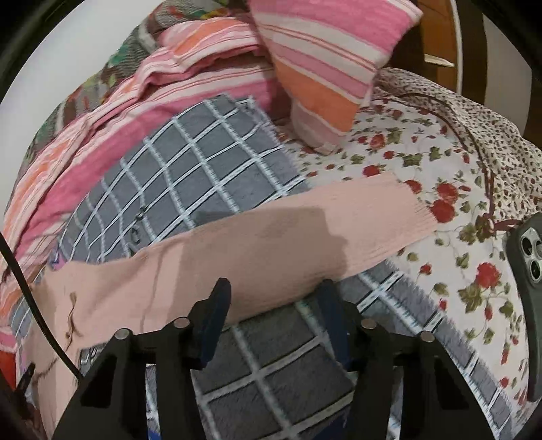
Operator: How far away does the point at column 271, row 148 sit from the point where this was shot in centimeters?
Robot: 18.2
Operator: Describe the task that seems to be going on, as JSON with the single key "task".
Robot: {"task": "handling or picking up a pink cloth from a pile of fabrics"}
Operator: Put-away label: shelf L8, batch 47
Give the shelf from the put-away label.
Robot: L8
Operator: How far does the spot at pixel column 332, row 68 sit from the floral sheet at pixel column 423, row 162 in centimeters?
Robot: 11.5
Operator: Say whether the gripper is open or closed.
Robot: Open
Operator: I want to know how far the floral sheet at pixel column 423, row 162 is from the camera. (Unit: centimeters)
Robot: 14.7
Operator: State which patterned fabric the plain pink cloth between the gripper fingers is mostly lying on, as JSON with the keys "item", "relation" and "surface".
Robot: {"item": "plain pink cloth", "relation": "on", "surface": "dark grey checked fabric"}
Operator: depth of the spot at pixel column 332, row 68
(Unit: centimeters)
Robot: 12.9
